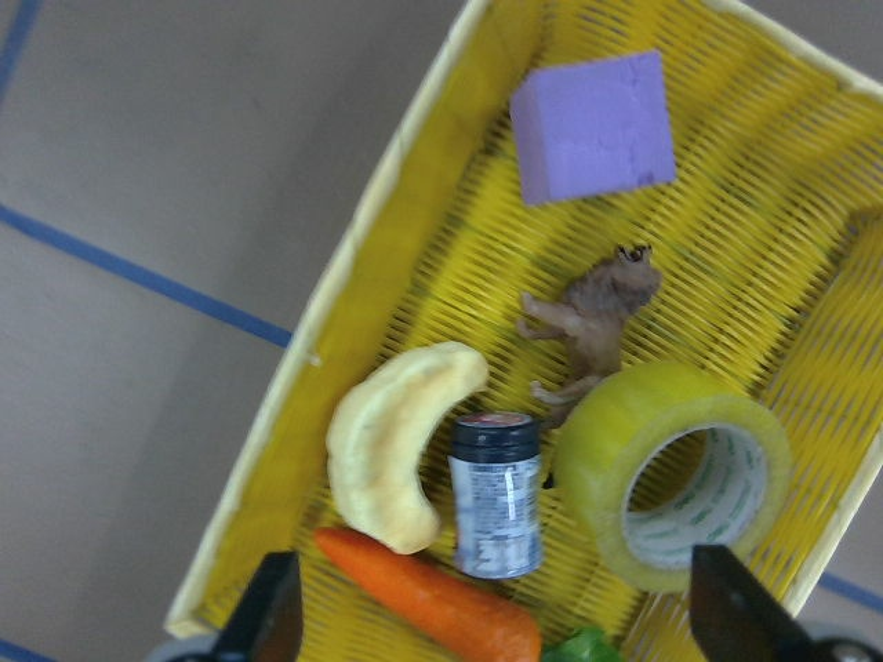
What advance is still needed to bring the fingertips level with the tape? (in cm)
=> About 22.2 centimetres
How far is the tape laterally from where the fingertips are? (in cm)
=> Right: 12.3 centimetres
